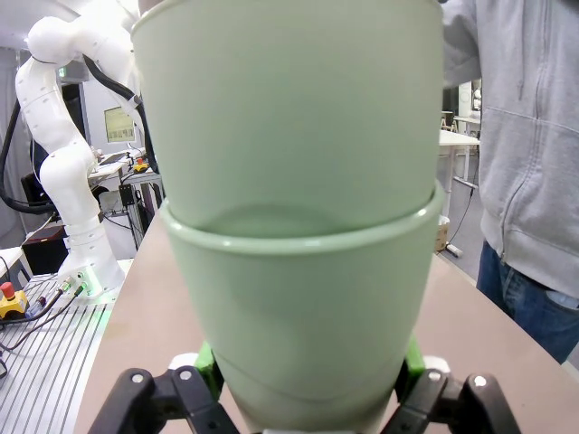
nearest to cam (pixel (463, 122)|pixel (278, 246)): pixel (278, 246)
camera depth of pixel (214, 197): 66 mm
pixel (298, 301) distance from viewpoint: 70 mm
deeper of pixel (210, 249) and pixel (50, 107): pixel (50, 107)
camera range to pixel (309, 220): 64 mm
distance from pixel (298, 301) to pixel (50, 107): 825 mm
